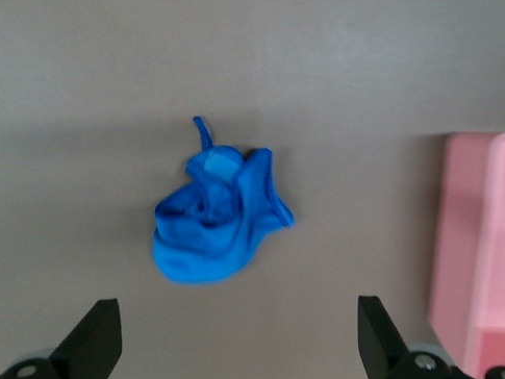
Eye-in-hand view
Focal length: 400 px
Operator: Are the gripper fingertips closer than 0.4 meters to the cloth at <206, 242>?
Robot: Yes
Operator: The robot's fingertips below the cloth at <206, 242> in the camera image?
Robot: Yes
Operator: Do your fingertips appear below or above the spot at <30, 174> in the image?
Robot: Below
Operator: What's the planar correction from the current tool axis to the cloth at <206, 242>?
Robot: 0.043 meters left, 0.045 meters down
